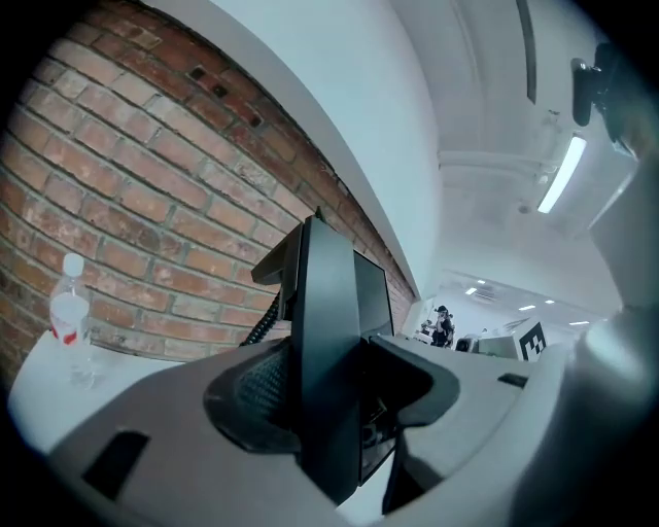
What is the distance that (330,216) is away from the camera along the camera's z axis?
1.865ft

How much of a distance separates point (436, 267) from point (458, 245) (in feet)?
2.068

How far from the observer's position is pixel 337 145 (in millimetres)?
365

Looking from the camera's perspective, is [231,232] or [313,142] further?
[313,142]

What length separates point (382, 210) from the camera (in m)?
0.583

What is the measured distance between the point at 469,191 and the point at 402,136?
2289 millimetres

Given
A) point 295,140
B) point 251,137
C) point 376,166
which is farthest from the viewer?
point 376,166

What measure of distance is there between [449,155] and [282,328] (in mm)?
2164

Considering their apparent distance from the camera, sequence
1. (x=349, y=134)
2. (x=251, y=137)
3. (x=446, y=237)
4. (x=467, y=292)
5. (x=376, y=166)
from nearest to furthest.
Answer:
(x=251, y=137)
(x=349, y=134)
(x=376, y=166)
(x=446, y=237)
(x=467, y=292)

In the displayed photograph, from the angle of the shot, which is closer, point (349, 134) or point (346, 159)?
point (349, 134)

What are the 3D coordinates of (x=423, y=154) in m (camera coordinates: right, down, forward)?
(0.678, -0.793, 0.918)

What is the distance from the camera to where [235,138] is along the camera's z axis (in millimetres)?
272

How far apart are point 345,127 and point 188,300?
0.571 meters

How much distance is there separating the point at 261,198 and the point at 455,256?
330.4cm

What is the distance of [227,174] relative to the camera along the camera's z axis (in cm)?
28.9

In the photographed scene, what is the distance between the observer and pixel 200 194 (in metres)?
0.258

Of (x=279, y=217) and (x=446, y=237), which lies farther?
(x=446, y=237)

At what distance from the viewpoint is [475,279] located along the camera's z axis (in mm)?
2290

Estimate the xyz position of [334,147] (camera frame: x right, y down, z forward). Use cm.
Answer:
(0.7, -31.9, 37.7)

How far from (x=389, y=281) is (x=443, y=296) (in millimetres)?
4391

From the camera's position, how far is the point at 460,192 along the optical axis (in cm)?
197.4

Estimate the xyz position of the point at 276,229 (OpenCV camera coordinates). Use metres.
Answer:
(-0.156, -0.094, 0.422)

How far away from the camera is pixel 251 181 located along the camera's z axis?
335mm
